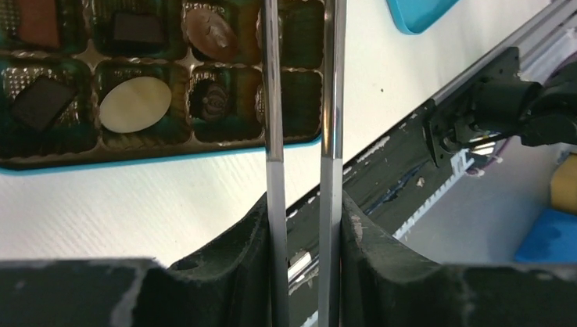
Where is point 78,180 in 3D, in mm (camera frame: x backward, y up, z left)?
(-206, -10, 123)

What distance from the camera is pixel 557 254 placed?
567mm

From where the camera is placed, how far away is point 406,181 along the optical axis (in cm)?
37.3

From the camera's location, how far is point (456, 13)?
353 millimetres

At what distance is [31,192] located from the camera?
196 millimetres

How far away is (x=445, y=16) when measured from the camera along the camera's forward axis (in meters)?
0.343

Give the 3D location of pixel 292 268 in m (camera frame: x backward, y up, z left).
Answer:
(-0.314, -0.097, -0.004)

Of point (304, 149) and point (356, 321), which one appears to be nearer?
point (356, 321)

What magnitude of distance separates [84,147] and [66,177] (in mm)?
58

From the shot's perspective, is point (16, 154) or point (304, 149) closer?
point (16, 154)

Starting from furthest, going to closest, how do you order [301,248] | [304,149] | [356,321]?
[301,248] → [304,149] → [356,321]

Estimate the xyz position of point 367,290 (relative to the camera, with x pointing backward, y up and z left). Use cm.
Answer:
(-5.9, -2.2, -1.4)

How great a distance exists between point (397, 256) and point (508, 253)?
0.651 meters

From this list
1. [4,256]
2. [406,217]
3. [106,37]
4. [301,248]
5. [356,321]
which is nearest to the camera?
[356,321]

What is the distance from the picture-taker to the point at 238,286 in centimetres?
5.9

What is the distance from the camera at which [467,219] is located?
474 millimetres

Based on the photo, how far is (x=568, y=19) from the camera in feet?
1.648

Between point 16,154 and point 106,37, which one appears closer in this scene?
point 16,154

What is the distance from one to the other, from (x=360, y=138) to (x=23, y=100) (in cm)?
24.9

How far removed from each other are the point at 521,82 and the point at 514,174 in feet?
0.750

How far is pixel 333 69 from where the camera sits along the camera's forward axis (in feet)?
0.325

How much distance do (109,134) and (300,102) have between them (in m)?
0.110

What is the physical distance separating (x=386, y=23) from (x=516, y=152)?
0.360 metres
